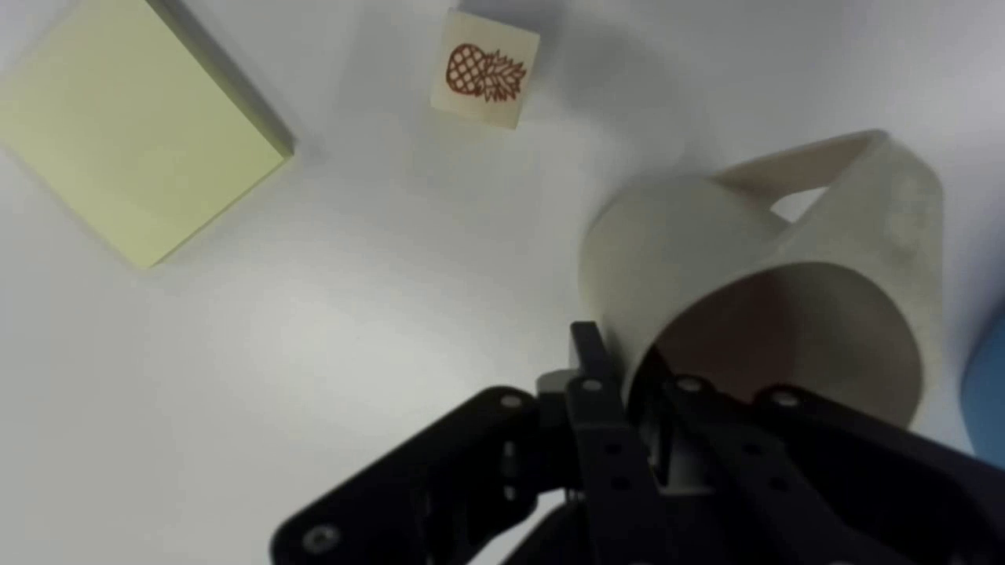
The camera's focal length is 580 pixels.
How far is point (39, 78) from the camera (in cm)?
20.5
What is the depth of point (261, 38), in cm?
21.1
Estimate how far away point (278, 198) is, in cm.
23.4
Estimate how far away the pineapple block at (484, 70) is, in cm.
18.1
